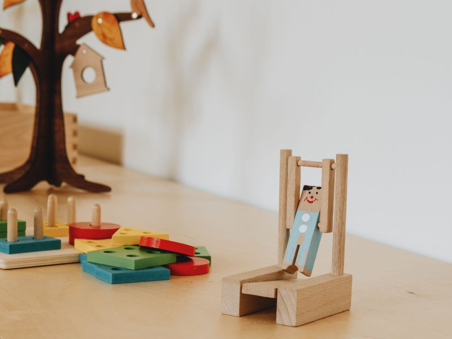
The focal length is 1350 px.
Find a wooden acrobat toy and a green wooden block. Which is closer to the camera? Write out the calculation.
Wooden acrobat toy: at (300, 250), depth ≈ 115.7 cm
Green wooden block: at (131, 257), depth ≈ 127.5 cm
Comparison: 115.7 < 127.5
Closer: wooden acrobat toy
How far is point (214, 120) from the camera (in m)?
1.994
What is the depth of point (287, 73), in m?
1.735
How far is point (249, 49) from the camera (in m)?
1.841
